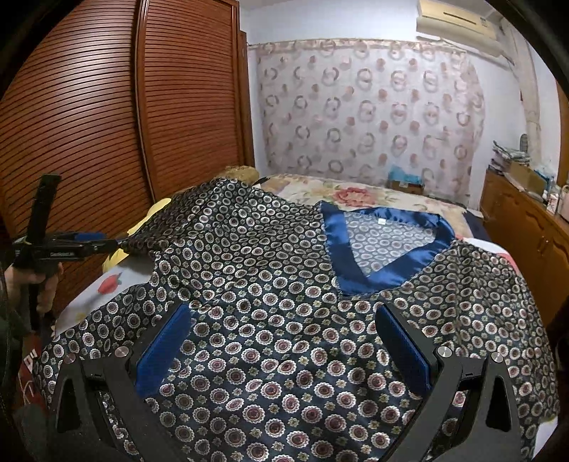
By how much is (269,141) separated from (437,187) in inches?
73.55

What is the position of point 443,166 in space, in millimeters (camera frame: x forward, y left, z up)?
(1541, -1539, 707)

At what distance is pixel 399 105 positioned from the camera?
4.930ft

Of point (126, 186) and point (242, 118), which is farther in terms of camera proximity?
point (242, 118)

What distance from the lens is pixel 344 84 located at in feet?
5.331

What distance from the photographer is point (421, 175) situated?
67.09 inches

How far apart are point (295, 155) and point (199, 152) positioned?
1.406m

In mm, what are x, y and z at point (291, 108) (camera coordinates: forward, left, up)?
(1983, -111, 1395)

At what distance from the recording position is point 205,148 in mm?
1088

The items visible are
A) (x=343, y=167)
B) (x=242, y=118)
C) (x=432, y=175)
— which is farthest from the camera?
(x=343, y=167)

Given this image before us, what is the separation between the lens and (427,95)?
1.305 meters

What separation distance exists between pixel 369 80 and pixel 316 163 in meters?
1.059

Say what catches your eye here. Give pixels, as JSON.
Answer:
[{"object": "patterned shirt", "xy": [270, 320]}, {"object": "bed", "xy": [355, 195]}]

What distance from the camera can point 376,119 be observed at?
168.1 cm

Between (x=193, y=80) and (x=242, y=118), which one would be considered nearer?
(x=193, y=80)

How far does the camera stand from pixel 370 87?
153.5cm

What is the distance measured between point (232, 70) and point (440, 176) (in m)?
1.962

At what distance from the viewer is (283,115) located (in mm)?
2066
